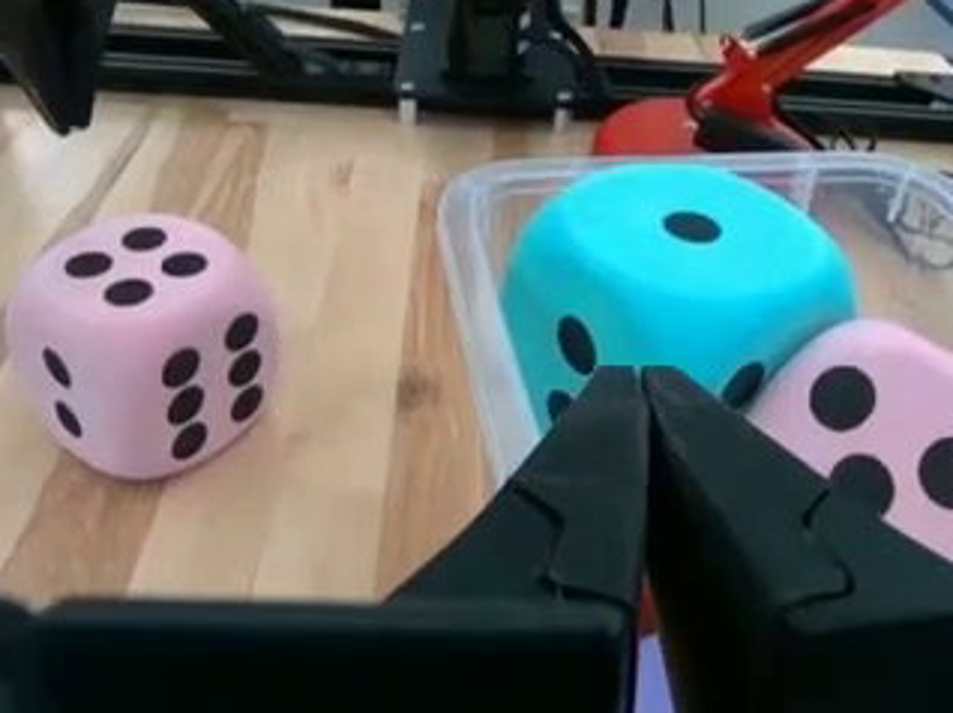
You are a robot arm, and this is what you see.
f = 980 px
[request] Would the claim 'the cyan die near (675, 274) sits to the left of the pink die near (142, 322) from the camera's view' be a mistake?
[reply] yes
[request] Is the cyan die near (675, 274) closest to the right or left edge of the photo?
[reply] right
